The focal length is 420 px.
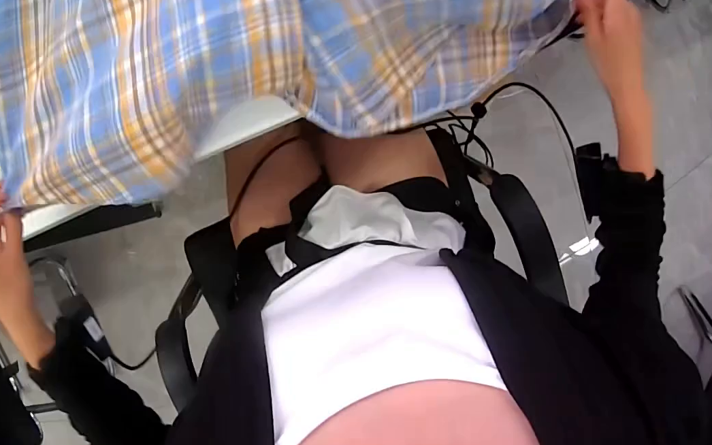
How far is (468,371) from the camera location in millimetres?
198

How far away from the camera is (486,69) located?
366 mm

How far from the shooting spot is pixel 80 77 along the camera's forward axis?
0.852 feet

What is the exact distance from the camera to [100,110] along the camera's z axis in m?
0.255

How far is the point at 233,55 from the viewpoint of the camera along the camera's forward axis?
0.256m

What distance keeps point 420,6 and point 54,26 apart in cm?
30.8

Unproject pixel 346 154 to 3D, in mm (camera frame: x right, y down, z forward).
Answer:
(-12, -92, 566)

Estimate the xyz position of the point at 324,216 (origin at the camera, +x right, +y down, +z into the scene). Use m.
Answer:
(-0.034, -0.007, 0.459)

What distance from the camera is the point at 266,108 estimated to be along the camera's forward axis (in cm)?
33.8

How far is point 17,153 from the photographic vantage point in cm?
26.3

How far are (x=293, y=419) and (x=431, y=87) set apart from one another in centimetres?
28.7

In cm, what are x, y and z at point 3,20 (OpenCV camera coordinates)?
(-29.6, -16.9, 23.1)

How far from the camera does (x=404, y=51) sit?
331mm

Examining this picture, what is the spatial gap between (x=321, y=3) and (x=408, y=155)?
31.2 cm

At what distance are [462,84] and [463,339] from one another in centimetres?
24.0

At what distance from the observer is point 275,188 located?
1.825ft
